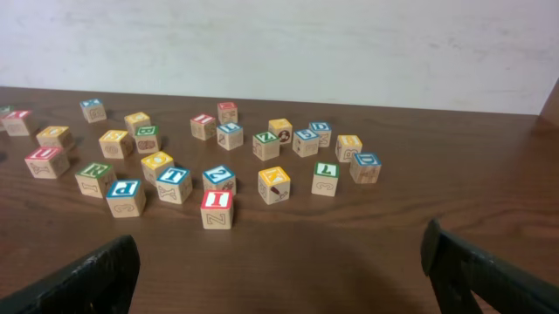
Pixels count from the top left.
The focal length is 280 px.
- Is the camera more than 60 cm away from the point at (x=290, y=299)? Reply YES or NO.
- NO
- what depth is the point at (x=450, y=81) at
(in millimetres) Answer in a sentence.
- The point at (x=450, y=81) has a depth from the camera of 572 mm.
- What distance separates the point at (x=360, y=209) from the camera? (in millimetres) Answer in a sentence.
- The point at (x=360, y=209) appears at a camera distance of 338 mm.
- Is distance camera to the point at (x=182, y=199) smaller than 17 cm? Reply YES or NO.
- NO
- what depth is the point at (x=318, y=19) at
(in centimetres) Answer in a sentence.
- The point at (x=318, y=19) has a depth from the camera of 51.9 cm.
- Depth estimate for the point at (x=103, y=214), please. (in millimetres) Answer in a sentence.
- The range from the camera to the point at (x=103, y=214) is 315 mm.
